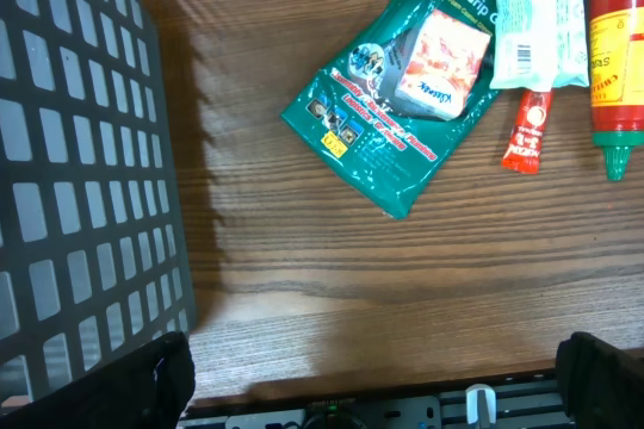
Q: For a person facing the camera, which one is on their right, the green lid at (615, 142) or the green package at (385, 112)?
A) the green lid B) the green package
A: B
Q: Starting from the centre of the picture, which direction leads toward the green lid at (615, 142), right or left?
A) right B) left
A: A
